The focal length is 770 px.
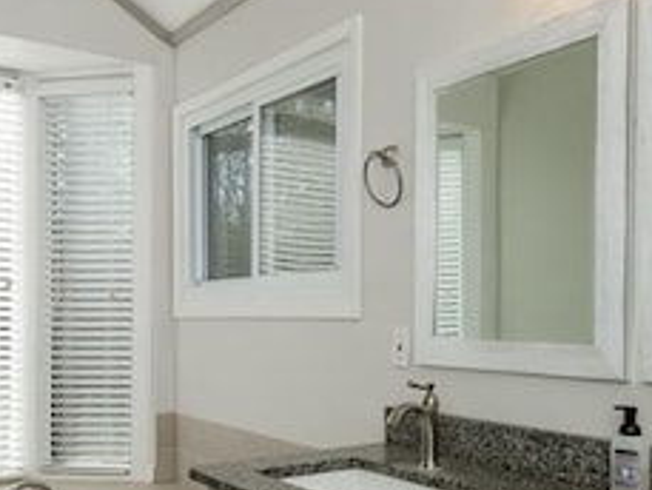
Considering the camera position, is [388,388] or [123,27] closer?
[388,388]

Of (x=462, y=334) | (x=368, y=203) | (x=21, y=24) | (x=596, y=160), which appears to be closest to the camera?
(x=596, y=160)

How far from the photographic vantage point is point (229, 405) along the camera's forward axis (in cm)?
290

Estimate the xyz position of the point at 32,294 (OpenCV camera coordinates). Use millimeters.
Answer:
(-1238, 223, 3294)

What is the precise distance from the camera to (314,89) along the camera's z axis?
2576 millimetres

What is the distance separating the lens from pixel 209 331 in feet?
10.1

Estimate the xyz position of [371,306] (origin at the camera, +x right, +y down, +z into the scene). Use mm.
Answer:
(133, 184, 2219)

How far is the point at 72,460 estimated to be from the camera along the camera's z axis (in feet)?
10.7

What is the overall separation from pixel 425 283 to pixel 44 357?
77.3 inches

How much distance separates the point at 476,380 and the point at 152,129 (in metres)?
1.99

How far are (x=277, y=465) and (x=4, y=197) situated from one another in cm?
203

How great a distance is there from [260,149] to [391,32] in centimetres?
79

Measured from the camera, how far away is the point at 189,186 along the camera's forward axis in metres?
3.23

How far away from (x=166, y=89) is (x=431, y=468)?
7.12 feet

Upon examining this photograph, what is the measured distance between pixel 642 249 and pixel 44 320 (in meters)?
2.57

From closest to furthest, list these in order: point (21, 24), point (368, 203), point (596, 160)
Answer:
point (596, 160) → point (368, 203) → point (21, 24)

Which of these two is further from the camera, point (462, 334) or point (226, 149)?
point (226, 149)

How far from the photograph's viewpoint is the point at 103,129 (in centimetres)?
340

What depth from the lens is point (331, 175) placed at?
2.45 m

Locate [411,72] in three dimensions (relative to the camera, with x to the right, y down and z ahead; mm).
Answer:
(232, -454, 2125)

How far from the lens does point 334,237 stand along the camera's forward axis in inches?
95.3

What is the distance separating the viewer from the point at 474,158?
76.4 inches

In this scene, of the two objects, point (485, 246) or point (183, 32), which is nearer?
point (485, 246)
